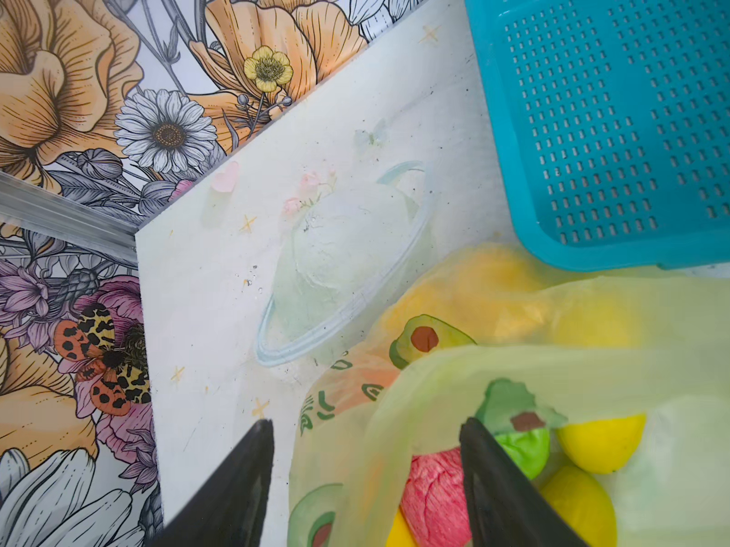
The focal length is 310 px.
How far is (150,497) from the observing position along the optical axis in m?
0.397

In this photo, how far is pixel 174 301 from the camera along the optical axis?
16.85 inches

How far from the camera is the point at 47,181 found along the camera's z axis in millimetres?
420

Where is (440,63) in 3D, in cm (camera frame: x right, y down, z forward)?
(9.1, -23.9, 36.4)

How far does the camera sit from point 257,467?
78 mm

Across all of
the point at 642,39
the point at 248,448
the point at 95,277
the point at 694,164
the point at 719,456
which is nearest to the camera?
the point at 248,448

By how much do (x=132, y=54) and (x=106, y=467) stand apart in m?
0.452

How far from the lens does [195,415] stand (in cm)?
36.7

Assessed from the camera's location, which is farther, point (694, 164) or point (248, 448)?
point (694, 164)

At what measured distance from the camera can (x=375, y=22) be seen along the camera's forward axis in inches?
16.68

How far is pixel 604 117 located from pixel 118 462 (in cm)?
63.5

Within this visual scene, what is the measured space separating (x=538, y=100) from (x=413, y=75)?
0.495ft

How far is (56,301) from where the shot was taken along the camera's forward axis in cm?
40.6

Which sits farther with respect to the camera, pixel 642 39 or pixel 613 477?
pixel 642 39

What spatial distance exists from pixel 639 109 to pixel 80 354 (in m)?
0.668

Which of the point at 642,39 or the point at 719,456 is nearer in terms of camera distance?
the point at 719,456

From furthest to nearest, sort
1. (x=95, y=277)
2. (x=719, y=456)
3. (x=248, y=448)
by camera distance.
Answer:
1. (x=95, y=277)
2. (x=719, y=456)
3. (x=248, y=448)

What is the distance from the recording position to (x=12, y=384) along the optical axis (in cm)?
33.2

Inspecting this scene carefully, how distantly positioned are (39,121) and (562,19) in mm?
604

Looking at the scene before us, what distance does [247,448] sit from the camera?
0.258 feet

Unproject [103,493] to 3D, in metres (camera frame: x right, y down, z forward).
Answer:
(-0.295, 0.233, 0.358)

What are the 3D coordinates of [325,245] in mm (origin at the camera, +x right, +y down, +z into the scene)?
(-47, -32, 360)

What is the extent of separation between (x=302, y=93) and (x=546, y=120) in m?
0.344
